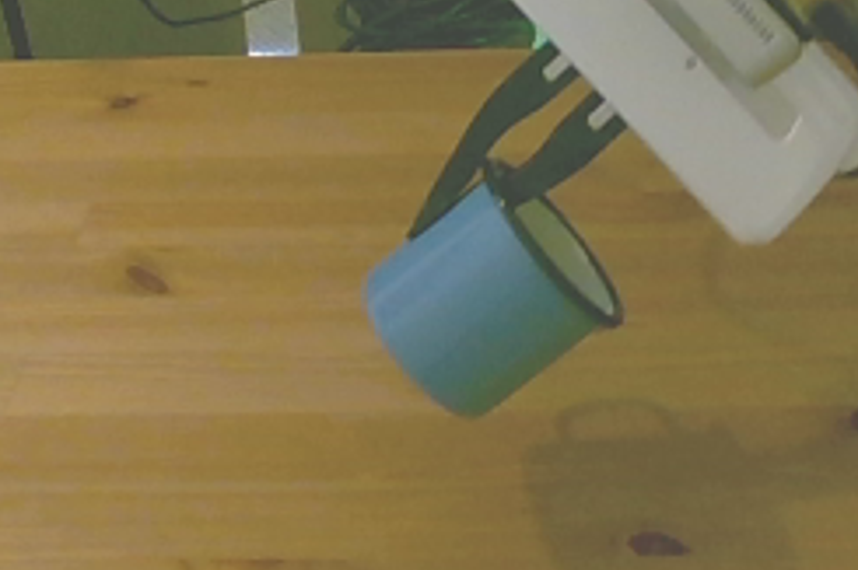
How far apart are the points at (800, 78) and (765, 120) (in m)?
0.02
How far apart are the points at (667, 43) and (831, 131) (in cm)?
7.5
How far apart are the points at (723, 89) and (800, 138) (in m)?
0.04
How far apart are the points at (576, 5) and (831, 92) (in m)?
0.11
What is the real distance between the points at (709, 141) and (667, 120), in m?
0.02
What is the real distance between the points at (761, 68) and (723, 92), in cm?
1.9
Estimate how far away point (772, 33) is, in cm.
55.8
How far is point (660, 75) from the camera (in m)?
0.56
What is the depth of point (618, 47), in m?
0.56
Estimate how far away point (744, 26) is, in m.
0.56
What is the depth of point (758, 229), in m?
0.56
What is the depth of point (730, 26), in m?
0.56
